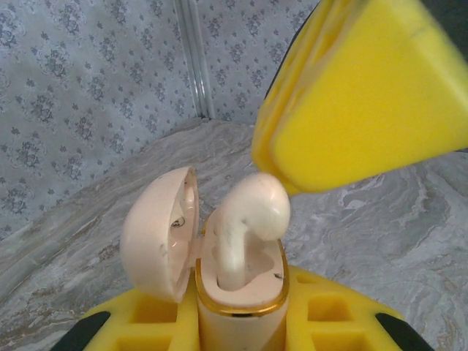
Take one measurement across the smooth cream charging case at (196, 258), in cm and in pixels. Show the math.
Real size ≈ 3.7 cm
Endpoints: (122, 258), (285, 258)
Size in pixels = 285 − 122 = 163 px
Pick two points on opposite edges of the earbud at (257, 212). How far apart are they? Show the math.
Real size ≈ 2.2 cm
Endpoints: (218, 263), (280, 183)
Size in pixels = √((280 − 218)² + (263 − 183)²) = 101 px
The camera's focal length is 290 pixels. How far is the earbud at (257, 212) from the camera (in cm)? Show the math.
Depth = focal length × real size / size in pixels = 290 × 2.2 / 101 = 6.3 cm
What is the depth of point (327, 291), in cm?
7.0
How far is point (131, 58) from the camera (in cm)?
66.0
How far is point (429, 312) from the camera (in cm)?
29.9
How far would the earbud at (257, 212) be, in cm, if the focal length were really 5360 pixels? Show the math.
Depth = focal length × real size / size in pixels = 5360 × 2.2 / 101 = 116.8 cm
